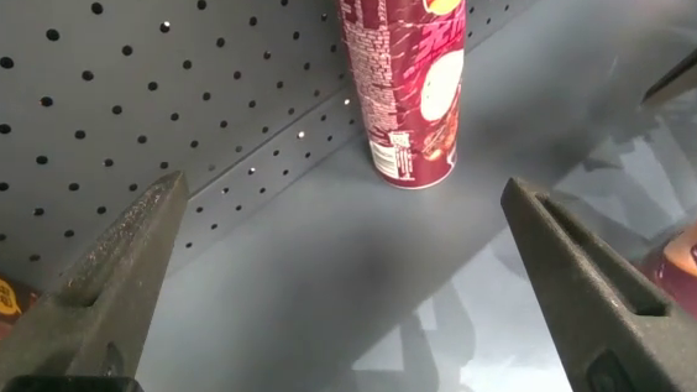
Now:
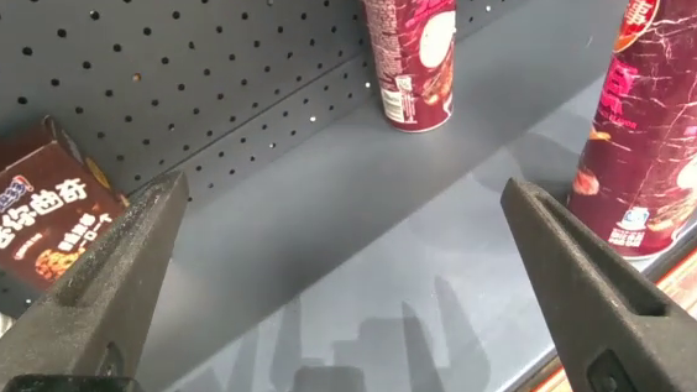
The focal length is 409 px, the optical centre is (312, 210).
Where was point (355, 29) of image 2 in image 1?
[334, 62]
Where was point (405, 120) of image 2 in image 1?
[401, 177]
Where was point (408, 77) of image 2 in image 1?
[405, 133]
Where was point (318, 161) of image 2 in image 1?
[295, 227]
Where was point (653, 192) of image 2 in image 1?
out of view
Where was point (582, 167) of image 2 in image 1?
hidden
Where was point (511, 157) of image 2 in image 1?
hidden
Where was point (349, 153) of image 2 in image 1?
[332, 217]
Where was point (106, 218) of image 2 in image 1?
hidden
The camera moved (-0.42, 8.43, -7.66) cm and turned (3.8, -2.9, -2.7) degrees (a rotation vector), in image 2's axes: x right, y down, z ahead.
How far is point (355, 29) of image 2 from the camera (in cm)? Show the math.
Match in image 1: (334, 62)
Lens distortion: small
Without the rotation = (334, 62) rotated by (-3.8, 2.9, 2.7) degrees = (360, 93)
Parallax in y = 93 − 29 = 64 px
Pixels from centre = 93 − 210 = -117 px
Depth = (focal length × move down − pixels from centre × move ahead) ÷ parallax = (409 × 8.43 − (-117) × (-7.66)) ÷ 64 = (3447.87 − 896.22) ÷ 64 = 2551.65 ÷ 64 = 39.9 cm
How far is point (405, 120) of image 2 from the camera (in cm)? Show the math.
Match in image 1: (401, 177)
Lens distortion: small
Without the rotation = (401, 177) rotated by (-3.8, 2.9, 2.7) degrees = (423, 209)
Parallax in y = 209 − 120 = 89 px
Pixels from centre = 209 − 210 = -1 px
Depth = (focal length × move down − pixels from centre × move ahead) ÷ parallax = (409 × 8.43 − (-1) × (-7.66)) ÷ 89 = (3447.87 − 7.66) ÷ 89 = 3440.21 ÷ 89 = 38.7 cm
